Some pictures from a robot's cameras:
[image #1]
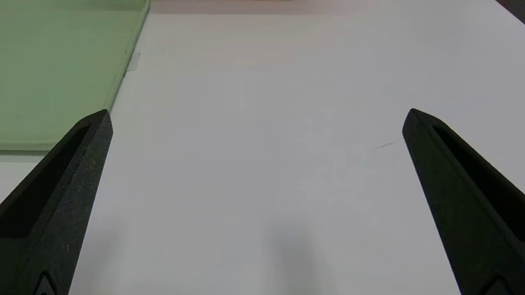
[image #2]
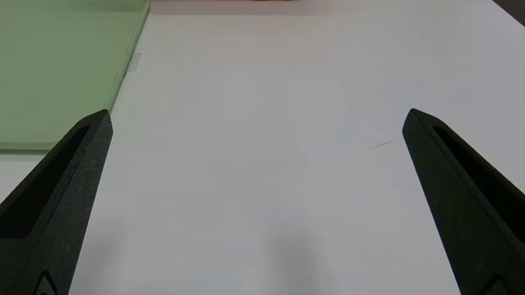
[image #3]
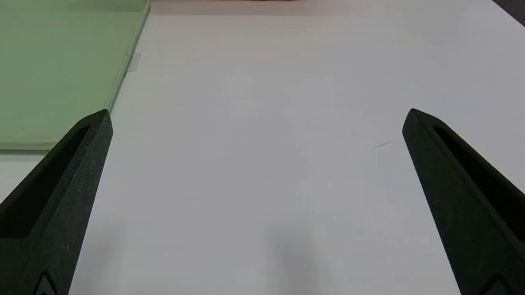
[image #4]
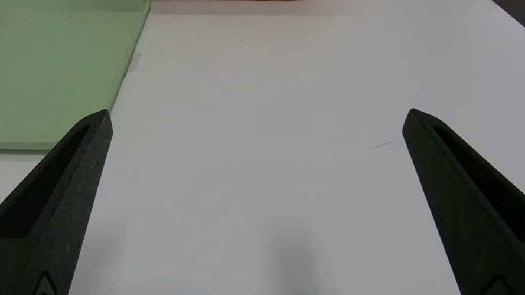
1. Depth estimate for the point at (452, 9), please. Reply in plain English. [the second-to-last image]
Roughly 18.1 in from the viewpoint.
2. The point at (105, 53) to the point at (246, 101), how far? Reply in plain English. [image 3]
Close to 5.7 in.
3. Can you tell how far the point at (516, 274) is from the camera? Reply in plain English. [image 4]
Somewhere near 2.9 in.
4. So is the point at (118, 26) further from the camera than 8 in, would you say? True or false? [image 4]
True.
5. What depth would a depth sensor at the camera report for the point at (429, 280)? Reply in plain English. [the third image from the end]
8.2 in.
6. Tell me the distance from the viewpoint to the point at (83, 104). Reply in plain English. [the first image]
Around 11.2 in.
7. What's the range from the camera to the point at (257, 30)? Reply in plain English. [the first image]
Close to 15.4 in.
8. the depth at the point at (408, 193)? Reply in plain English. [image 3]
The depth is 9.8 in.
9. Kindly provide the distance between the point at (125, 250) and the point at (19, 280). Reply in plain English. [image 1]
Best guess: 5.9 in.
